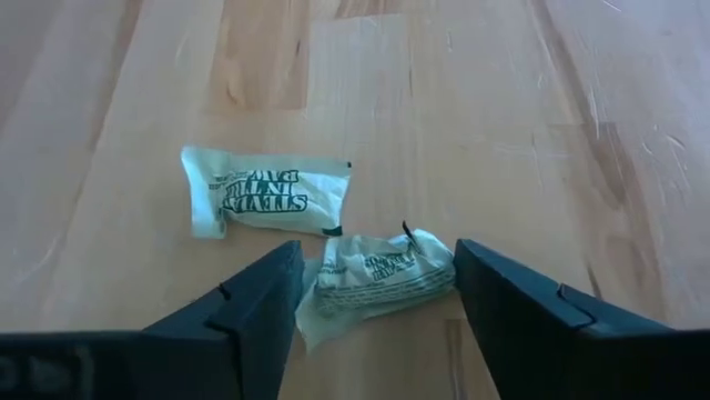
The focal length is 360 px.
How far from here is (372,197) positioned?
0.12 metres

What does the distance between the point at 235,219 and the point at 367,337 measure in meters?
0.06

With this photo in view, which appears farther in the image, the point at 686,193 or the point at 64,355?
the point at 686,193

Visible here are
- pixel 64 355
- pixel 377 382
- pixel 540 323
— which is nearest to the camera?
pixel 64 355

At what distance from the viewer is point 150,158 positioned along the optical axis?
0.14 meters

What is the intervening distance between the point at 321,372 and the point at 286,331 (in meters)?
0.02

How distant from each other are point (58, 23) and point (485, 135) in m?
0.21

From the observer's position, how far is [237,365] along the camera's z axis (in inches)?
2.42

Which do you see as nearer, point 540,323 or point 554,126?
point 540,323

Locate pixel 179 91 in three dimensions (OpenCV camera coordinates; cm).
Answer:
(-7.2, -4.5, 14.9)

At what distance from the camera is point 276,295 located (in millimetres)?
81

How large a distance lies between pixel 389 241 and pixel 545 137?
65mm

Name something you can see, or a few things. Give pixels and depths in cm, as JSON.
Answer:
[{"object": "flat packet", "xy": [266, 191], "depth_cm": 11.5}, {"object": "crumpled packet", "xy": [377, 272], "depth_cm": 10.2}]

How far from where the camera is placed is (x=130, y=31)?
0.17 meters

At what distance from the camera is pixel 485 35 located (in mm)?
143

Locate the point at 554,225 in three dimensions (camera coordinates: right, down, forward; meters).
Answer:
(0.061, 0.007, 0.110)

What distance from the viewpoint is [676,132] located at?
0.12m

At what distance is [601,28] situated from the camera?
138mm
